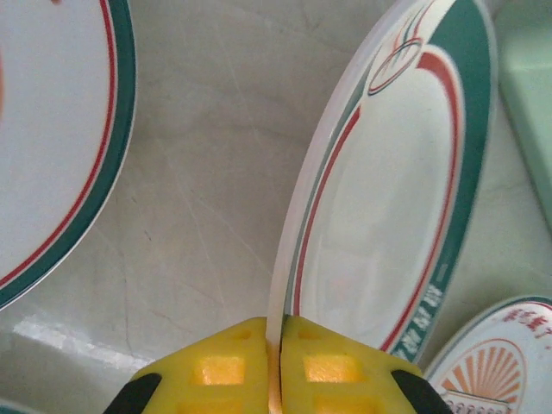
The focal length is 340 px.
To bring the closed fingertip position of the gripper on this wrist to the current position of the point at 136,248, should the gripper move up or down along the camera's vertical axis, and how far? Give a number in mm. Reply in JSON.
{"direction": "up", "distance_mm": 19}

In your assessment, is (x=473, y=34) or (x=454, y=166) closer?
(x=473, y=34)

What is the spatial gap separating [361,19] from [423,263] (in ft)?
0.427

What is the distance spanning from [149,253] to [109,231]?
18 mm

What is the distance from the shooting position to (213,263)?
0.148m

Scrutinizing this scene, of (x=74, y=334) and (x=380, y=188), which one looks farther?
(x=380, y=188)

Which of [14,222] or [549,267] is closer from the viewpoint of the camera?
[14,222]

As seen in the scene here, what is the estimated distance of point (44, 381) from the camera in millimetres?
130

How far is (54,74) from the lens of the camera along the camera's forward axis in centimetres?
11.2

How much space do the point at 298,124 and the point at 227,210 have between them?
49 mm

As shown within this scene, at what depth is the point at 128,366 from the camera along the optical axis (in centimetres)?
14.2

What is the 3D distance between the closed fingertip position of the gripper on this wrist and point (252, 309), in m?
0.069

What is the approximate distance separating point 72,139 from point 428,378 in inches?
9.01

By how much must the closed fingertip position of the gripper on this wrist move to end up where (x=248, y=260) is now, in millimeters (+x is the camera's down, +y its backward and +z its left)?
(-11, -62, 11)

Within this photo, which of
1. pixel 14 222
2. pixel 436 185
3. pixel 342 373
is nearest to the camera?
pixel 342 373

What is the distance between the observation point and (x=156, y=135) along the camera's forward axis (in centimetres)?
12.9

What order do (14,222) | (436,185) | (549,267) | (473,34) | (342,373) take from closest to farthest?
(342,373) → (14,222) → (473,34) → (436,185) → (549,267)

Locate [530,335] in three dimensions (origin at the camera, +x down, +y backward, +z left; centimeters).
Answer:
(9.4, -24.7, -19.2)

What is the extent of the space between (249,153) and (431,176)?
3.80 inches

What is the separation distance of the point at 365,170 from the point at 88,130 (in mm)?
116

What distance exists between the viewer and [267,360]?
68mm

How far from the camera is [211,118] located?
0.136 metres

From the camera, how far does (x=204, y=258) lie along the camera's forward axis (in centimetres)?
14.6

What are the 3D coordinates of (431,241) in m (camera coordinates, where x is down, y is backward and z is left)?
(0.019, -0.188, -0.090)

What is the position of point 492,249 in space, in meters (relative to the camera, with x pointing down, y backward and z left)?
(0.028, -0.223, -0.148)

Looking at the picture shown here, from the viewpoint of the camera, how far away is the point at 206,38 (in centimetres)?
12.9

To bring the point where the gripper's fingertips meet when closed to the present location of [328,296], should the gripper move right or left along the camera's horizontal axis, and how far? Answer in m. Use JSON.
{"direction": "right", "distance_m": 0.027}
